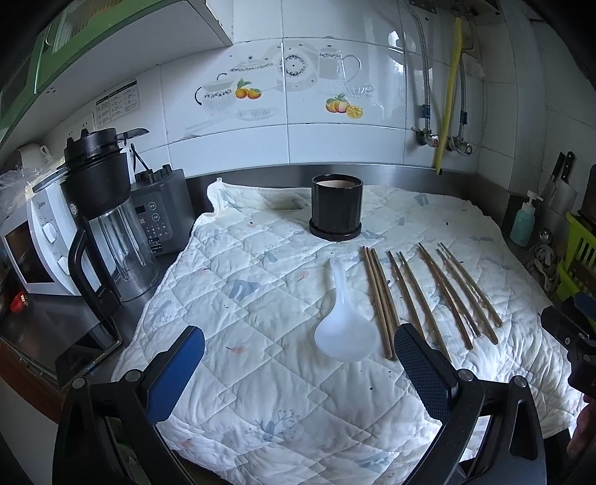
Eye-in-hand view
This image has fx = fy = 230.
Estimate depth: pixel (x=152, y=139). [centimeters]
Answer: 48.5 centimeters
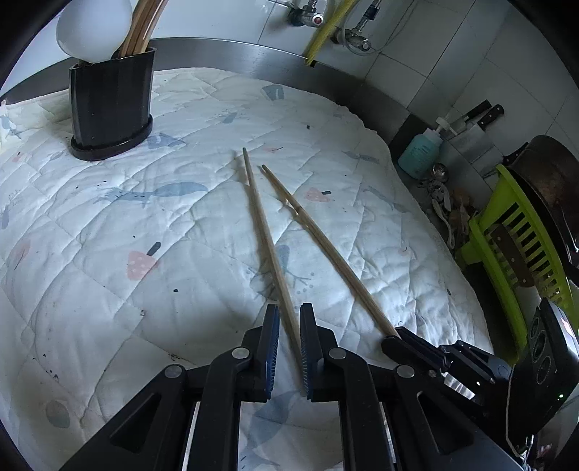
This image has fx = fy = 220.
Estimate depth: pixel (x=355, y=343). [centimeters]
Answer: 15.3 centimeters
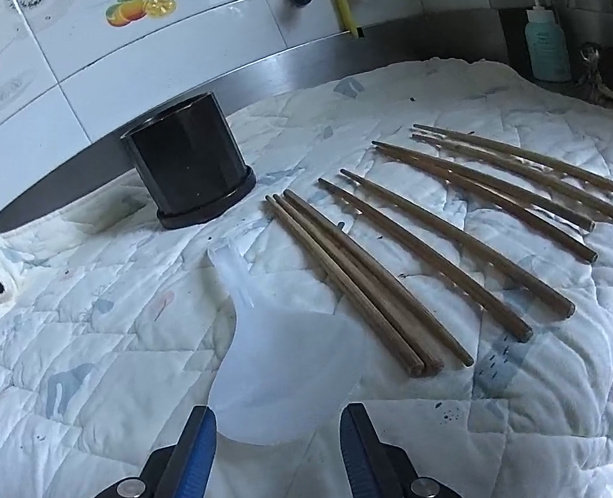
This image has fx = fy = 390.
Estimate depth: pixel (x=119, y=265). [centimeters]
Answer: 35.6 centimeters
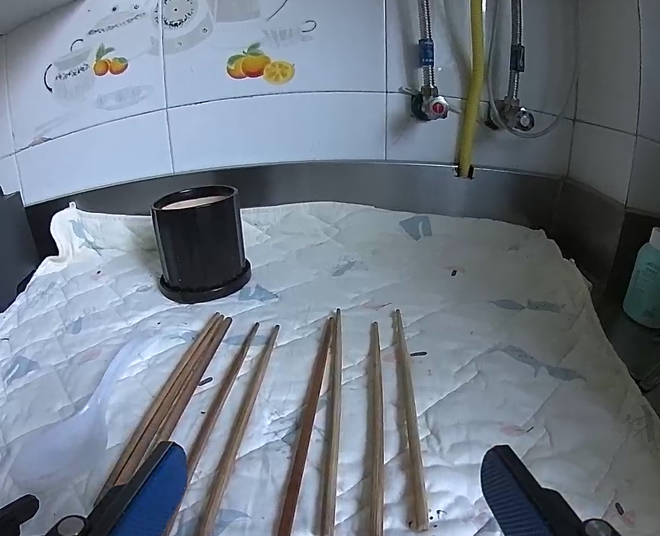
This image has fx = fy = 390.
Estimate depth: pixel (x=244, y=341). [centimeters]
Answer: 34.7 centimeters
